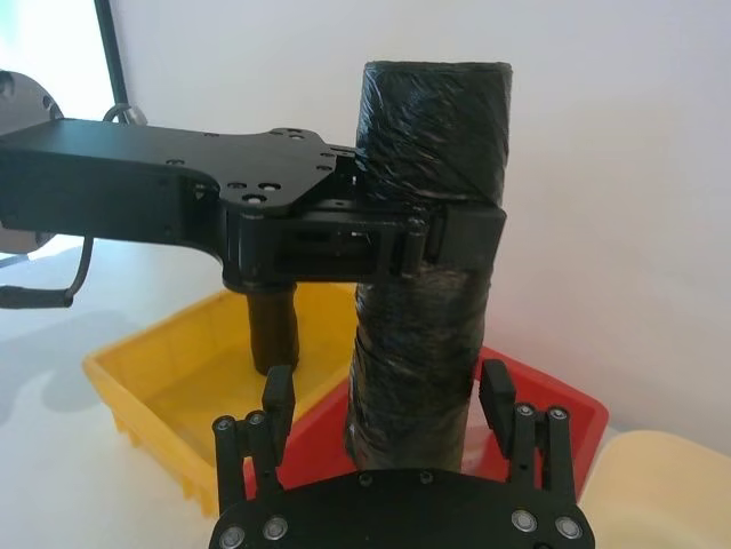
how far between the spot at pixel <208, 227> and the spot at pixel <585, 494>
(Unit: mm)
281mm
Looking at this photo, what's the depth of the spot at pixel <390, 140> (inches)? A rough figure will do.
5in
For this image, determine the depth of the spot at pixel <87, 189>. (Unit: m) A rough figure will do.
0.12m
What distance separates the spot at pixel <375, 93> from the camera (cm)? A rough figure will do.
12cm
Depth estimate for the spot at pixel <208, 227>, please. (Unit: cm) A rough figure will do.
13cm
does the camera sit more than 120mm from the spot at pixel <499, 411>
yes
